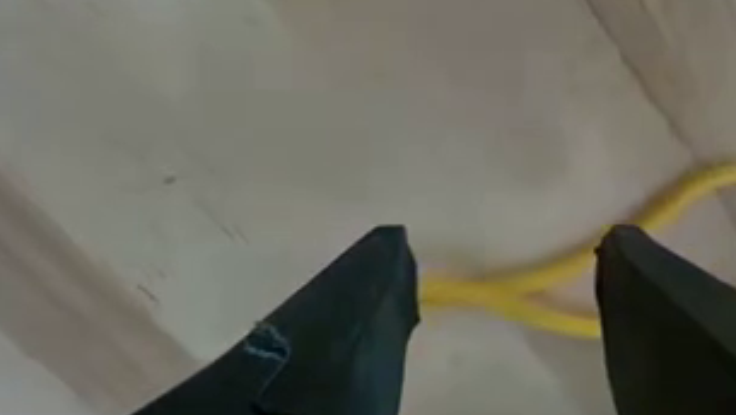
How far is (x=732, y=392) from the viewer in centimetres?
6.8

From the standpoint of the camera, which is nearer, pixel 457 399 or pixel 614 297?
pixel 614 297

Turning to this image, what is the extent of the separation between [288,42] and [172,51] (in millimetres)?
16

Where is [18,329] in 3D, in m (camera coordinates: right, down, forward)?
(-0.053, 0.018, 0.126)

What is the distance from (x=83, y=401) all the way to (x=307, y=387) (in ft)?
0.27

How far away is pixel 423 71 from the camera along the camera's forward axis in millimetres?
111

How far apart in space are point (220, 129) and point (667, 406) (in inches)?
2.72

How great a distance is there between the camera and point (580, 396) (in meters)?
0.14

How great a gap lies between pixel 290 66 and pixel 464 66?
0.03m

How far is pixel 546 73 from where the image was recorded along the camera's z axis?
113mm

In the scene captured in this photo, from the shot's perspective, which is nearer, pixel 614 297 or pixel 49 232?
pixel 614 297

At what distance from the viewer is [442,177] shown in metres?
0.12

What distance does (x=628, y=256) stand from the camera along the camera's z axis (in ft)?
0.30

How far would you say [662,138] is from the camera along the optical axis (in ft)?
0.39

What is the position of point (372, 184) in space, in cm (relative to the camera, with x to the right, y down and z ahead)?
(0.1, -0.4, 11.9)

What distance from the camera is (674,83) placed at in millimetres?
115
